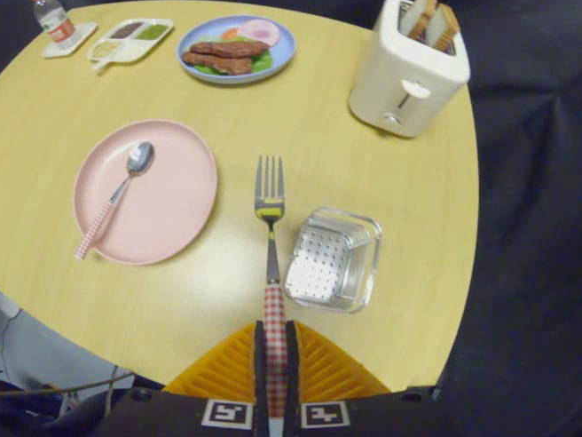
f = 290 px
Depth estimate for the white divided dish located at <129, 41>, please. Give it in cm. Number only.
37.5
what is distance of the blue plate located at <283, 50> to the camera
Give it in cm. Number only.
40.5
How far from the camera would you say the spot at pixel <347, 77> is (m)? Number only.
0.424
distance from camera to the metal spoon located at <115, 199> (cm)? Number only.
31.6
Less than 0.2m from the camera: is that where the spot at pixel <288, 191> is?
no
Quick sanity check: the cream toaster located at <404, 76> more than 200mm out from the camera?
yes
